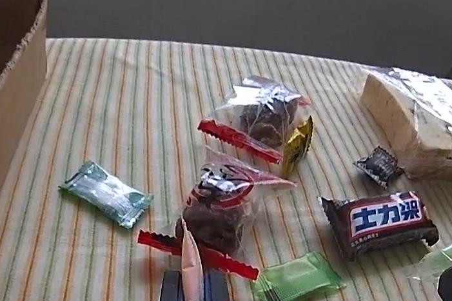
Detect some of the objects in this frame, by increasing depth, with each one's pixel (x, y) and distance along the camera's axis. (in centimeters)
1. clear plastic snack packet: [227, 194]; 17.6 cm
2. snickers candy bar: [359, 226]; 19.8 cm
3. gold candy wrapper: [298, 145]; 23.3 cm
4. clear plastic snack packet: [260, 115]; 24.4 cm

